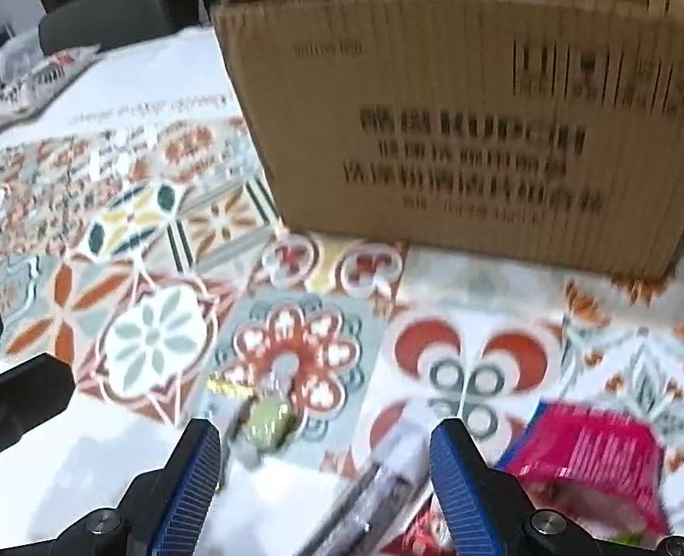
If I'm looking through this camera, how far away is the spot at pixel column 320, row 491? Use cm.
19.9 cm
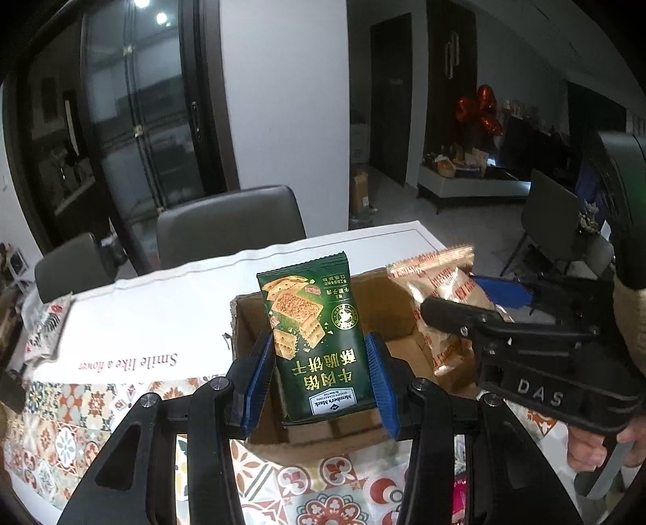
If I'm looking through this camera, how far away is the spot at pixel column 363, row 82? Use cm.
255.4 cm
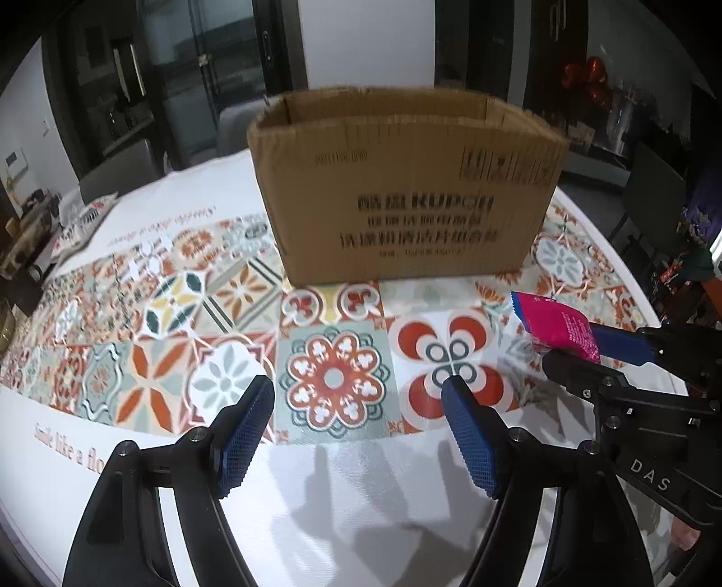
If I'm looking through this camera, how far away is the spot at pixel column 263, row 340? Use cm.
22.9 cm
